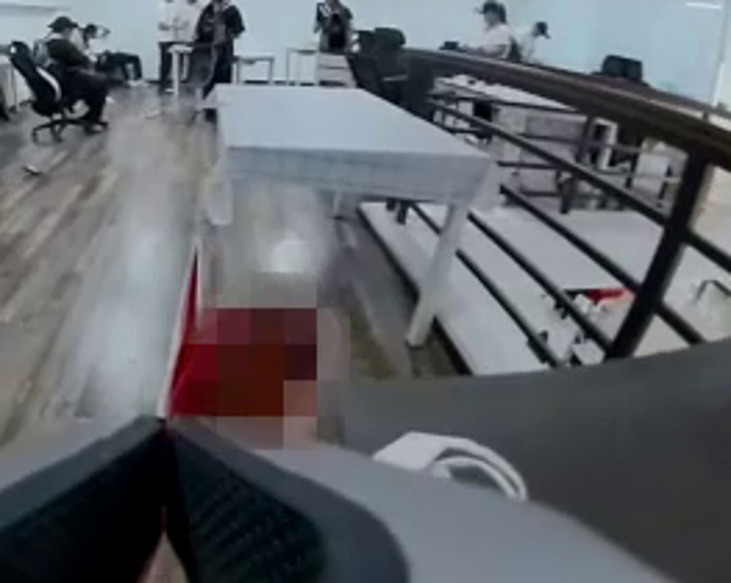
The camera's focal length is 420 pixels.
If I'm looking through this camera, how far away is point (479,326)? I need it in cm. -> about 175.2 centimetres
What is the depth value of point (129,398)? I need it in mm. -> about 1170 millimetres
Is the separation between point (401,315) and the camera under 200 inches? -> yes
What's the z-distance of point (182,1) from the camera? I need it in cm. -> about 433.5 centimetres
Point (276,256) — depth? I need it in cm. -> about 202.1 centimetres
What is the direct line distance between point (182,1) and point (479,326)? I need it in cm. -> about 537.6 centimetres
